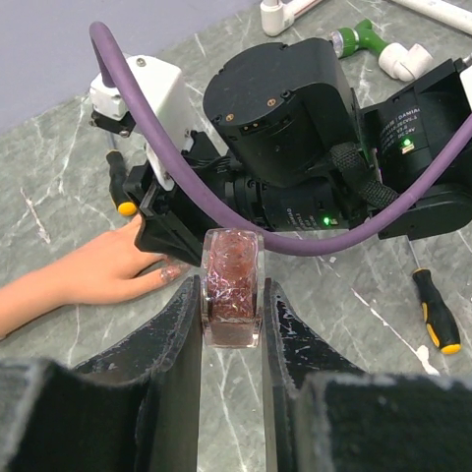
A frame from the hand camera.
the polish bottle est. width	19mm
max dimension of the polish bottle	40mm
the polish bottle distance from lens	135mm
